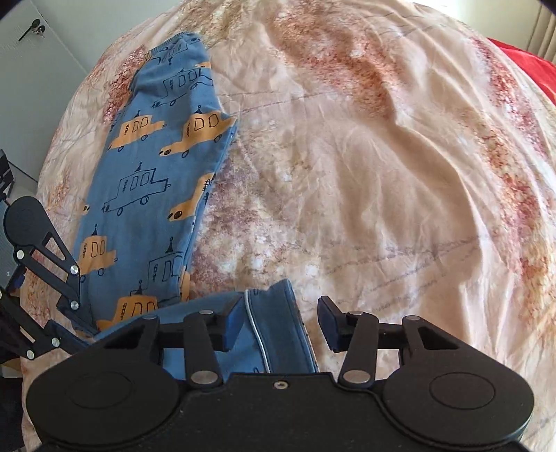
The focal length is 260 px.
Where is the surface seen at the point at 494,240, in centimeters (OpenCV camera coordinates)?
(18.0, 0.1, 16.4)

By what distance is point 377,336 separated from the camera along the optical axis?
7.9cm

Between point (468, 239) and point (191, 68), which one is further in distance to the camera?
point (191, 68)

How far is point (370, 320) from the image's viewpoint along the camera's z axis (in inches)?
3.58

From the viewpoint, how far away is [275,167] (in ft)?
0.76

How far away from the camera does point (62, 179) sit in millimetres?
317

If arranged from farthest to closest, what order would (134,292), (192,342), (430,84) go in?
(430,84), (134,292), (192,342)

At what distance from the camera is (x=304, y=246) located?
0.21 m

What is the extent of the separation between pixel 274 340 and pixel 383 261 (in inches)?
3.87

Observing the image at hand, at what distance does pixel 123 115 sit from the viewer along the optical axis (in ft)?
1.01

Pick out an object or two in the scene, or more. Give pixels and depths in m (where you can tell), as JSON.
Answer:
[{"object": "cuff", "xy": [274, 323]}, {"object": "bed", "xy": [382, 173], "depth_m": 0.203}]

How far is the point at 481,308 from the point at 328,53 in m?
0.32

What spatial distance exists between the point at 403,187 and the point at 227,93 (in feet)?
0.75

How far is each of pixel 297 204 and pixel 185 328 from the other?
0.16m

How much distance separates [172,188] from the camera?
234 millimetres

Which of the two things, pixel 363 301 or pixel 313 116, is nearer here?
pixel 363 301

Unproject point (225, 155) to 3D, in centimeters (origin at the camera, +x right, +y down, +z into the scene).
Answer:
(-5.4, -8.1, 23.7)

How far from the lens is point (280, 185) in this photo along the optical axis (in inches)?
8.86
